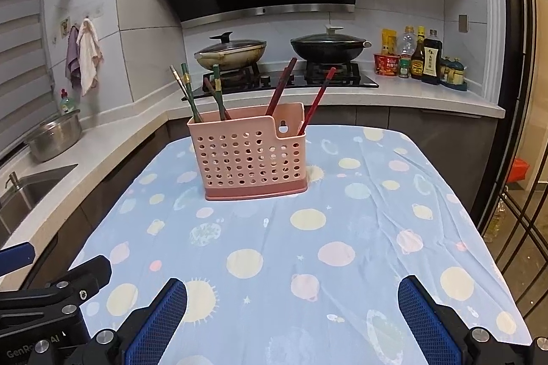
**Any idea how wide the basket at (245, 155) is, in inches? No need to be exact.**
7

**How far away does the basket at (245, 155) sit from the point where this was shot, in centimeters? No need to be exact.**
41

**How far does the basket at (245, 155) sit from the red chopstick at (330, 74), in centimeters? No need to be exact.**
19

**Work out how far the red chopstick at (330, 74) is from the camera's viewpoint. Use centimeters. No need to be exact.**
37

